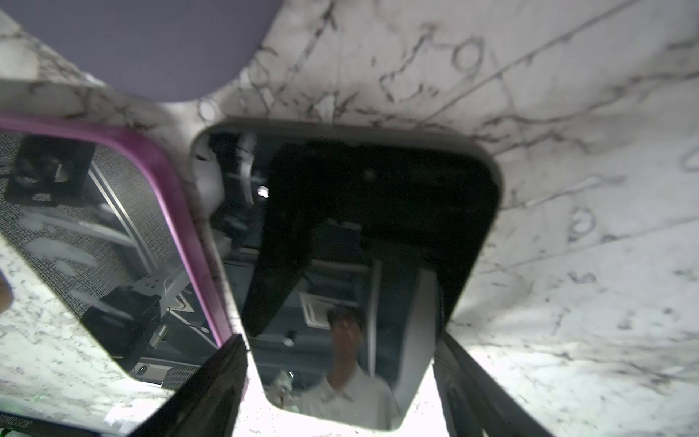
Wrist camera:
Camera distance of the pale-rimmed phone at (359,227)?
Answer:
6.3cm.
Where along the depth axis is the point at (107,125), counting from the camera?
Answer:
6.5cm.
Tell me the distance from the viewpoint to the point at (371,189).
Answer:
5.7cm.
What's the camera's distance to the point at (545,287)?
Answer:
7.5cm.
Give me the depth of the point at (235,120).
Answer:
5.9cm.
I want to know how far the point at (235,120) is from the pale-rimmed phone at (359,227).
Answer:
3.9cm.
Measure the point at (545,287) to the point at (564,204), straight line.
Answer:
2.8cm.
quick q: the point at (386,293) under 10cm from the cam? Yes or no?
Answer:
Yes.
